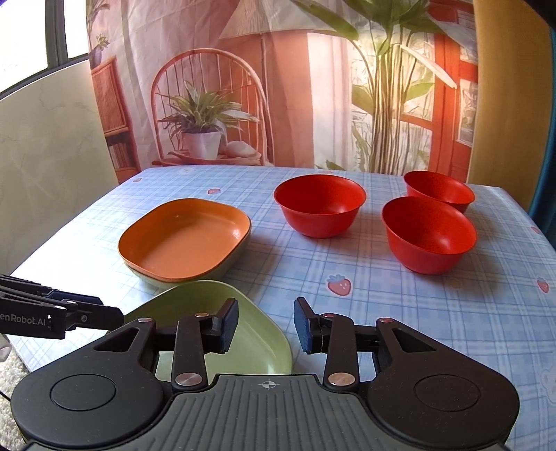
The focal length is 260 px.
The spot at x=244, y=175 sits 0.543 m from the camera.
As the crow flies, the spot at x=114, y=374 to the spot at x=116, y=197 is 0.609 m.
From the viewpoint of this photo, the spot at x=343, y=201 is 0.358 m away.
